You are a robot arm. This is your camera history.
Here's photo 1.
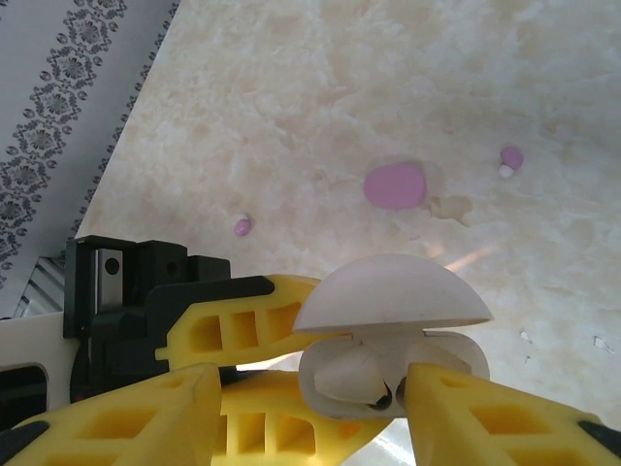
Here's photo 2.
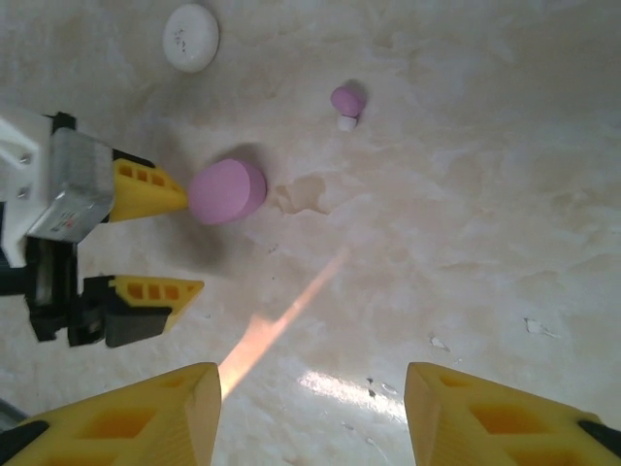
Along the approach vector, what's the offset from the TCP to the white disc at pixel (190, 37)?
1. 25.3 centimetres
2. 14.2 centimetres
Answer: 1.
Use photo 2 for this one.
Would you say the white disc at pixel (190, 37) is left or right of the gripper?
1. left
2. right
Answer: 1.
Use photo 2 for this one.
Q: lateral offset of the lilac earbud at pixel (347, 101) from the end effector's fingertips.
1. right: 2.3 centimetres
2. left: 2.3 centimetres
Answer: 1.
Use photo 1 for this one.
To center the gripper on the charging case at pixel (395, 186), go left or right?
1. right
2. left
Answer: 1.
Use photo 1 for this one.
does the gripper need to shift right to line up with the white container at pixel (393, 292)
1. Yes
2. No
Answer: 1.
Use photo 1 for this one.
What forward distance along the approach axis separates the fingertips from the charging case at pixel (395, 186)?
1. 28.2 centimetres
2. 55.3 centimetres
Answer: 1.
